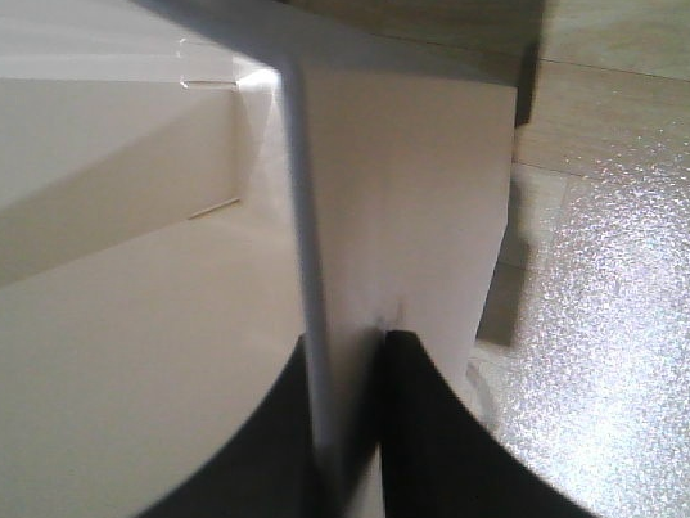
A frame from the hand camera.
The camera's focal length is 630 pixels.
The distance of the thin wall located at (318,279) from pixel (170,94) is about 42 centimeters.
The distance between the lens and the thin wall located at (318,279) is 9 centimeters.
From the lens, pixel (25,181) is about 39 centimeters away.
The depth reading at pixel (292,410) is 9 centimeters.
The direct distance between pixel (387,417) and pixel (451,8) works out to 76 centimeters.
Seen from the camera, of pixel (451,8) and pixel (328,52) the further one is pixel (451,8).
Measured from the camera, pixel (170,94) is 47 centimeters away.
